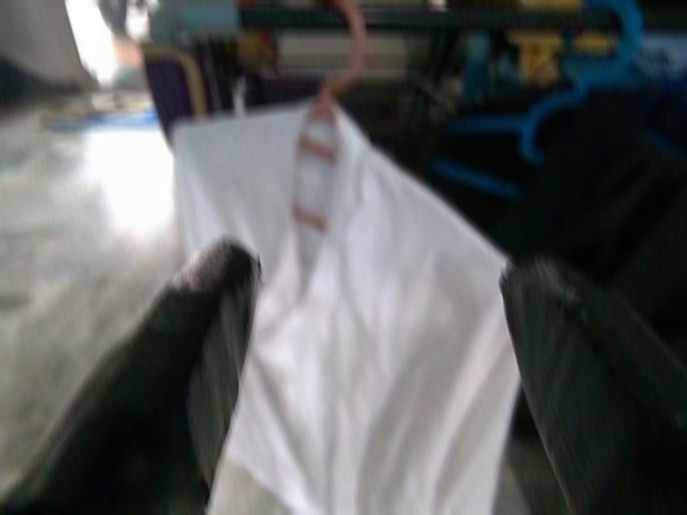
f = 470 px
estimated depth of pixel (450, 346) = 40.1 cm
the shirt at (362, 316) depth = 44.3 cm
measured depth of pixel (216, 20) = 29.8 cm
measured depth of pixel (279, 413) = 60.7 cm
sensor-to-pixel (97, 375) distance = 6.1 cm
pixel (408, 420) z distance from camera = 47.4 cm
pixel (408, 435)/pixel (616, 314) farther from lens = Pixel (408, 435)
